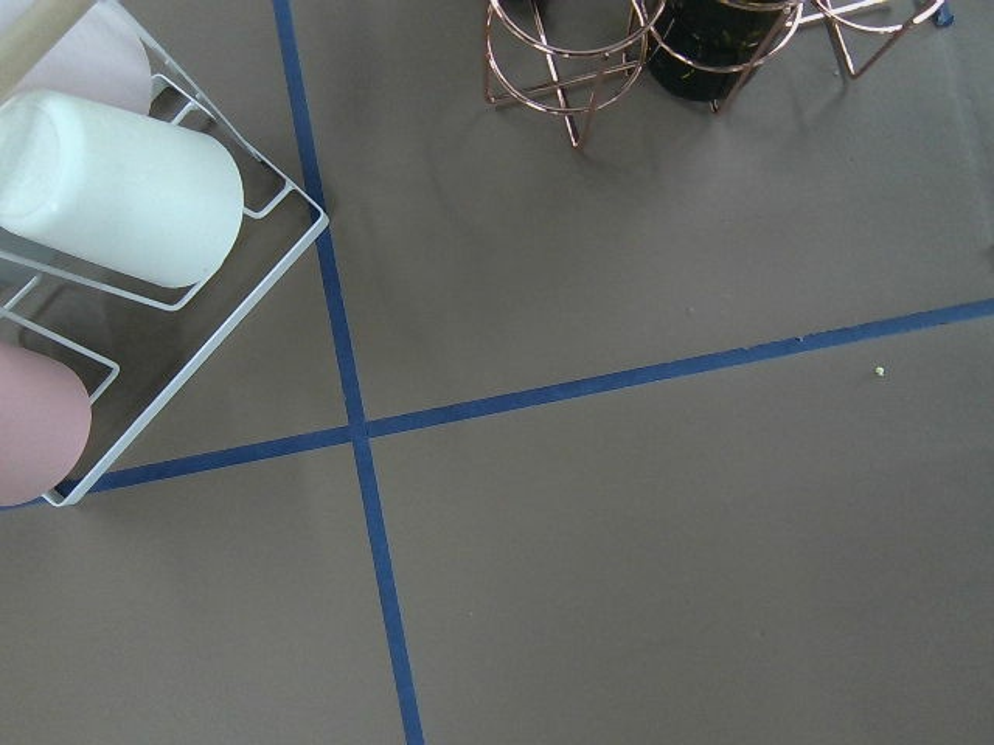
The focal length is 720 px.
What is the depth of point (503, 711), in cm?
41.1
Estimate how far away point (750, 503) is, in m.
0.42
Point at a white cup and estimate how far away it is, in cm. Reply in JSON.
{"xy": [135, 194], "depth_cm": 29.0}
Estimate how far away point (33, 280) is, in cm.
41.9
